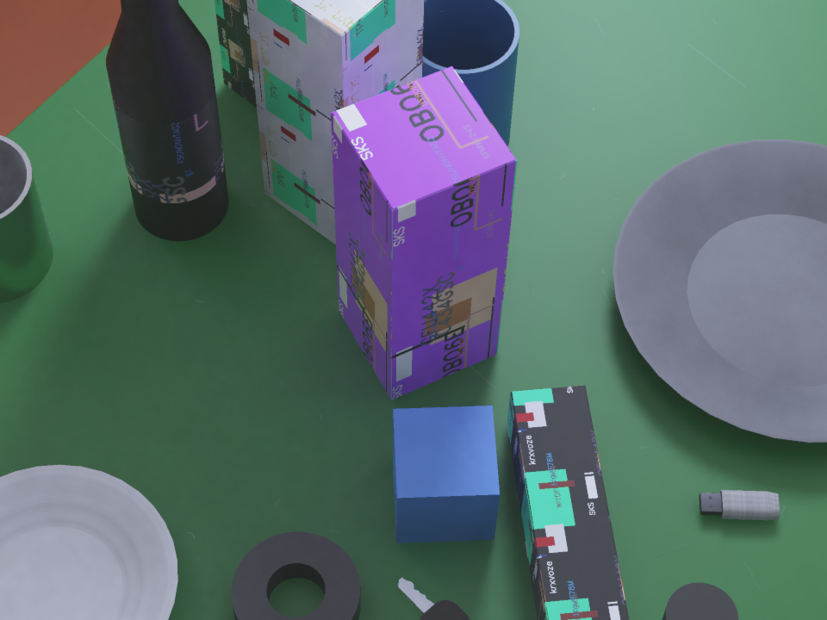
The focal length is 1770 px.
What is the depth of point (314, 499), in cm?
101.1
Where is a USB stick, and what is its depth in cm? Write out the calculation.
Position in the image: (741, 505)
Edges: (699, 503), (778, 506)
Size in pixels = √((778 − 699)² + (506 − 503)²) = 79 px
Real size ≈ 4.5 cm
Depth = focal length × real size / size in pixels = 1770 × 4.5 / 79 = 100.8 cm
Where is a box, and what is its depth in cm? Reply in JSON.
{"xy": [421, 229], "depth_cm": 91.6}
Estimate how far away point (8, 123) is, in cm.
200.7
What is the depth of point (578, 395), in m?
1.005
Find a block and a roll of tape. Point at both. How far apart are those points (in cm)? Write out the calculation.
Block: at (444, 474), depth ≈ 95.9 cm
Roll of tape: at (292, 563), depth ≈ 96.8 cm
Difference in the image plane ≈ 9.7 cm
Depth difference = 96.8 − 95.9 = 0.9 cm
Total distance = √(difference in the image plane² + depth difference²) = √(9.7² + 0.9²) = 9.7 cm
